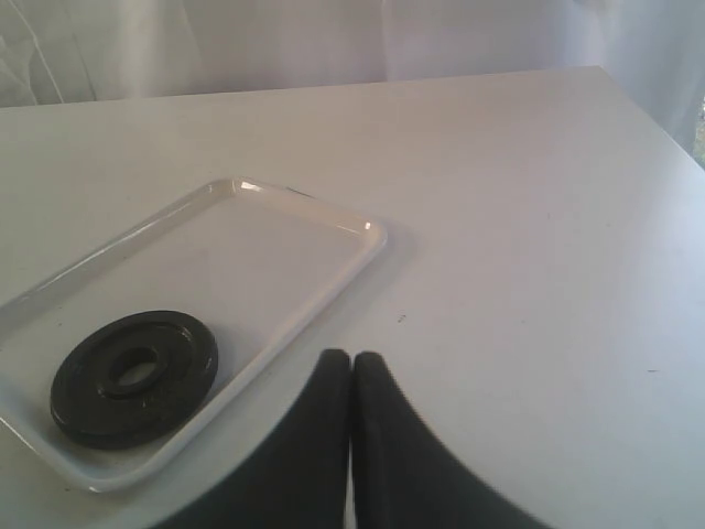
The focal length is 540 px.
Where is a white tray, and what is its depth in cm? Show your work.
Position in the image: (250, 258)
Edges: (25, 444), (280, 188)
Size in the image = sqrt((280 - 25)**2 + (444 - 188)**2) = 361 px
Real size ~ 29.1 cm
Distance from the camera = focal length * real size / size in the image = 540 * 29.1 / 361 = 43.5 cm
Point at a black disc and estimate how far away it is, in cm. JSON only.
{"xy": [108, 412], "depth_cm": 30.6}
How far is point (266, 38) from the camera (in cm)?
71.3
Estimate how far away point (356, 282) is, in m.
0.41
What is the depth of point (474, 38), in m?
0.70
